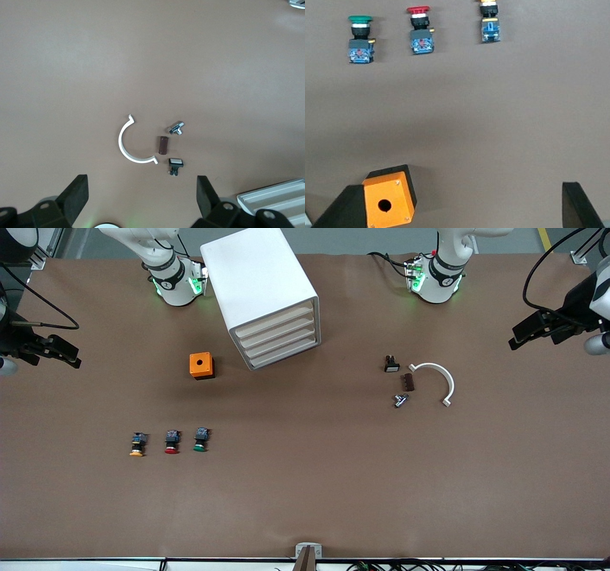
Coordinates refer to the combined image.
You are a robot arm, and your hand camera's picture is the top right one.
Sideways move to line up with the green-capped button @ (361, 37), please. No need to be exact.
Around 19 centimeters left.
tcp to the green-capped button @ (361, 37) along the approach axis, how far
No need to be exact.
Approximately 40 centimeters.
